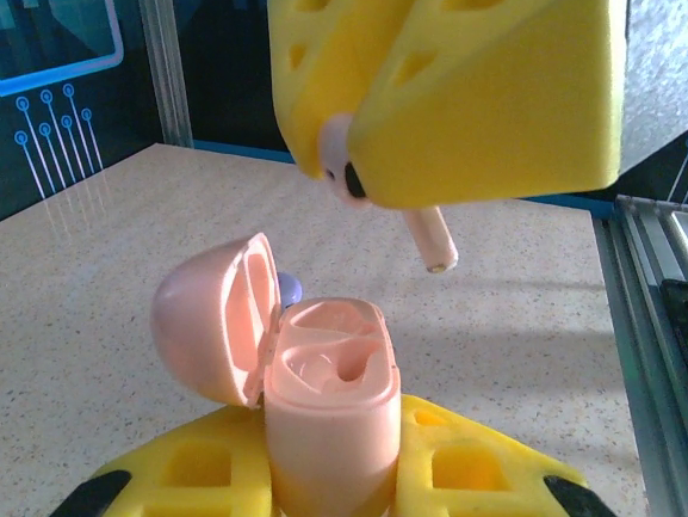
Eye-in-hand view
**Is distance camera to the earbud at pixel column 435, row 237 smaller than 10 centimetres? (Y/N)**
Y.

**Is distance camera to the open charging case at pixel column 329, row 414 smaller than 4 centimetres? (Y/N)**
N.

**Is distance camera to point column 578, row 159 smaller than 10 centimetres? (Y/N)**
Y.

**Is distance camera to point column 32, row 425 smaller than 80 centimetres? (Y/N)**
Y.

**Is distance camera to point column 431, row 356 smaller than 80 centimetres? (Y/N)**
Y.

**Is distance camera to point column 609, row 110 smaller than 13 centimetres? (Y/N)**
Y.

